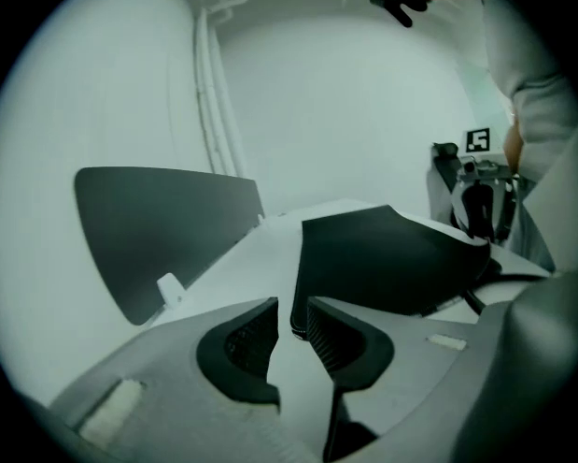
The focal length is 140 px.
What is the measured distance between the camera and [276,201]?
1077 mm

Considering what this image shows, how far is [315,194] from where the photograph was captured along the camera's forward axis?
1.05 m

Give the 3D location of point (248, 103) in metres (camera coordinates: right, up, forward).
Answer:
(-0.321, 1.013, 0.867)

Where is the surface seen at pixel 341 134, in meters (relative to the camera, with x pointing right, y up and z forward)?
(0.401, 0.752, 0.924)

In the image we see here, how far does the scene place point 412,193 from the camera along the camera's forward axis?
1022 millimetres

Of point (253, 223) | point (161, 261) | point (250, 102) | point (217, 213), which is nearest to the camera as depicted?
point (161, 261)

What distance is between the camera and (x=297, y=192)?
105.3 centimetres

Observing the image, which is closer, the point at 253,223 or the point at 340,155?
the point at 253,223

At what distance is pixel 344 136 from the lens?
36.49 inches

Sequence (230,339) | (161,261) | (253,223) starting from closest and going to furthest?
(230,339), (161,261), (253,223)

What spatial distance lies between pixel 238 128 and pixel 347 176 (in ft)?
3.06

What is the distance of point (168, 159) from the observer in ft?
1.18

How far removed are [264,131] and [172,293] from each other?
3.733ft

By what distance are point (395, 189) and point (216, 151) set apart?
134.1 centimetres

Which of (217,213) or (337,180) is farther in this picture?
(337,180)

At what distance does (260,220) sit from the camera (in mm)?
762

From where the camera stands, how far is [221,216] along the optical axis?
0.44 meters

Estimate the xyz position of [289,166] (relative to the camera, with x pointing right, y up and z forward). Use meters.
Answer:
(0.006, 0.493, 1.004)

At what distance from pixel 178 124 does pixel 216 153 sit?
0.705 feet

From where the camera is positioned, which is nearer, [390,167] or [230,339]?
[230,339]

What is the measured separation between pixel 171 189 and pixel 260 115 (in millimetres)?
1027

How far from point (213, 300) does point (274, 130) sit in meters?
1.13

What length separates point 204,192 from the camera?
368mm
